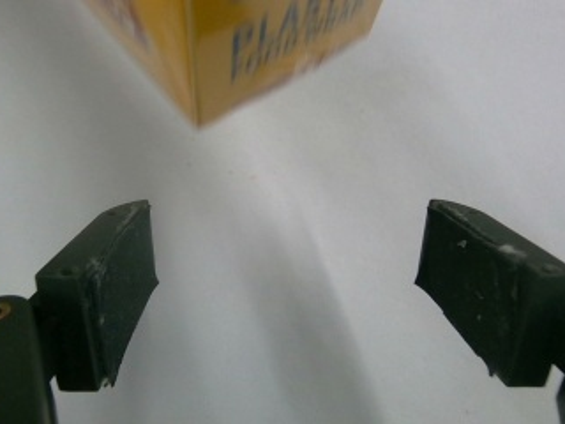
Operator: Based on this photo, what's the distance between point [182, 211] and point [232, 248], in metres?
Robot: 0.027 m
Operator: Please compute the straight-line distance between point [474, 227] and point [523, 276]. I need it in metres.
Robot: 0.015 m
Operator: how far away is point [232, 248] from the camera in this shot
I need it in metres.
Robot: 0.158 m
